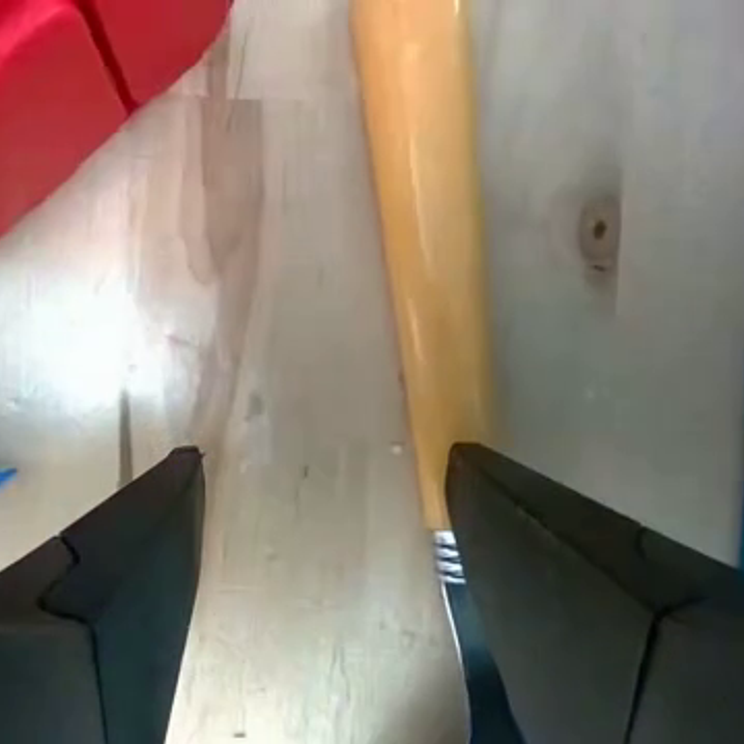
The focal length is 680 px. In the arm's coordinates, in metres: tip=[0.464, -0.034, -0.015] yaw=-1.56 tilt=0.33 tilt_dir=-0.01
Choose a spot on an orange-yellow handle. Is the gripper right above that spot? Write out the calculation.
Orange-yellow handle: at (413, 34)
Where the gripper would land: (342, 485)
Gap right in the picture: about 0.009 m
Gap up in the picture: about 0.067 m
Picture right, in the arm's axes = (cos(yaw), sin(yaw)) = (cos(-1.56), sin(-1.56)) = (0.011, -1.000)
Picture up, in the arm's axes = (-sin(yaw), cos(yaw)) = (1.000, 0.011)
Move = gap right * picture right + gap up * picture up = 0.009 * (0.011, -1.000) + 0.067 * (1.000, 0.011) = (0.067, -0.008) m
New position = tip + move = (0.464, -0.034) + (0.067, -0.008) = (0.531, -0.042) m
Length of the move = sqrt(0.067^2 + (-0.008)^2) = 0.067 m
Lined up (within 0.02 m)? 0.067 >= 0.02, so no
